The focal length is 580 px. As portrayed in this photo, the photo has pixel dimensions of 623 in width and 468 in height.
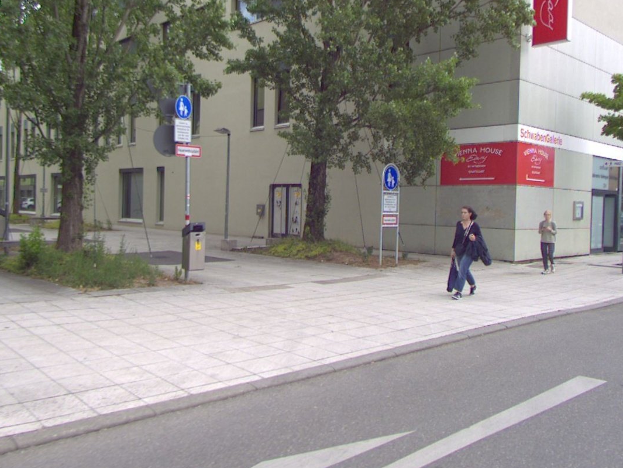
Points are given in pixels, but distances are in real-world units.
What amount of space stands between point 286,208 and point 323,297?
14.4m

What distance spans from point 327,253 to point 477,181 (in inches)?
208

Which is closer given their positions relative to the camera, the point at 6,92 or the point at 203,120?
the point at 6,92

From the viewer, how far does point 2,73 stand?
1173 cm

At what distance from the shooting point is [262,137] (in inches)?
971

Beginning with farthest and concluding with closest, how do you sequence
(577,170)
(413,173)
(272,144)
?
(272,144) > (577,170) > (413,173)

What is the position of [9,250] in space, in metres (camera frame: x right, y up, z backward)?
(-6.84, -0.38, -12.65)

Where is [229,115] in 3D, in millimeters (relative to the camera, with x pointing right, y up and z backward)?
(-3762, 5216, -26203)

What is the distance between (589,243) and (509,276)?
8.33 m

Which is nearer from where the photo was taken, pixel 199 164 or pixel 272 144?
pixel 272 144

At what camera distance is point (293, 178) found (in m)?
23.4

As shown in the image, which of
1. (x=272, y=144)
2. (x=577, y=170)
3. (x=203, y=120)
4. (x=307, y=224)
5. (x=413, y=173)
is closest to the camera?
(x=413, y=173)

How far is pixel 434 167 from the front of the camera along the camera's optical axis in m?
15.9

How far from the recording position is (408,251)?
18.9m

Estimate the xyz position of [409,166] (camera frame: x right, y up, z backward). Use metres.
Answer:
(2.63, 1.78, -16.04)

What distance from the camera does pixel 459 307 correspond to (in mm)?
9365

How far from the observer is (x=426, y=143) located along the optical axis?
1448 centimetres

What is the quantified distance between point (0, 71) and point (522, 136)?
47.0ft

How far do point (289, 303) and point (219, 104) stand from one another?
19299mm

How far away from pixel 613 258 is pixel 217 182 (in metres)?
16.1

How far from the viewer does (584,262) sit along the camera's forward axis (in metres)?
17.3

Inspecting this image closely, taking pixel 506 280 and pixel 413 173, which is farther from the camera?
pixel 413 173

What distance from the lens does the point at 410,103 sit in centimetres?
1393
